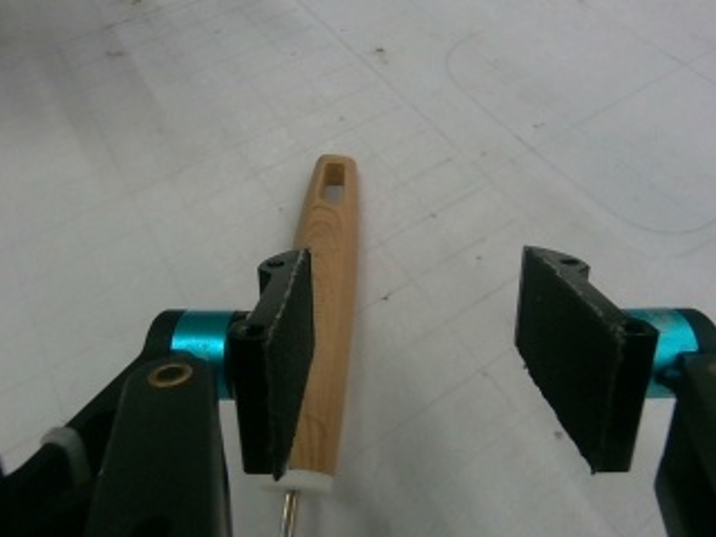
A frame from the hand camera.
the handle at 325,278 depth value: 165 mm
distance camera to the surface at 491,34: 249 mm
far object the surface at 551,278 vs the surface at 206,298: The surface at 206,298
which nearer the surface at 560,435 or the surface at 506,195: The surface at 560,435
